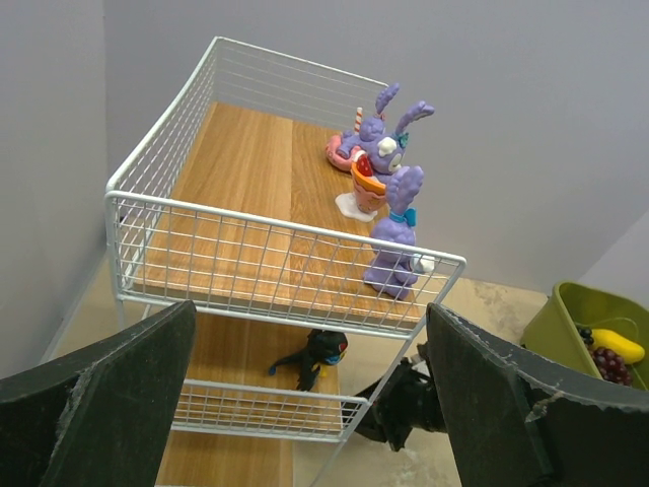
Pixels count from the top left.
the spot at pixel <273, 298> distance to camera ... 0.25 meters.
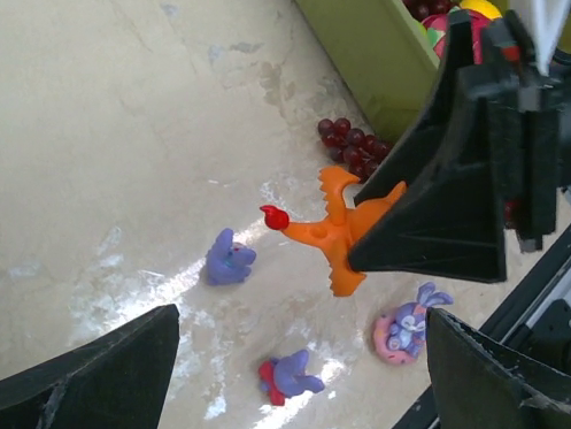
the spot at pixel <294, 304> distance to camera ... 0.47 meters.
